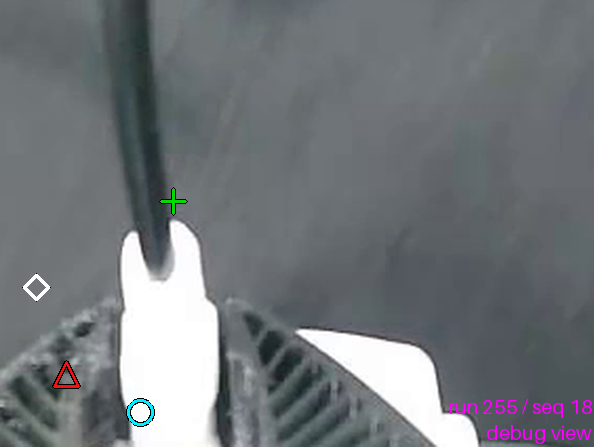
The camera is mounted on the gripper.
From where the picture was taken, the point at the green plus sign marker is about 17.0 centimetres away.
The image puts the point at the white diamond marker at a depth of 16.8 centimetres.
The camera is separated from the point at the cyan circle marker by 11.8 centimetres.
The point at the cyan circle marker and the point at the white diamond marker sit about 5.8 centimetres from each other.
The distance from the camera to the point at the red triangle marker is 11.0 centimetres.
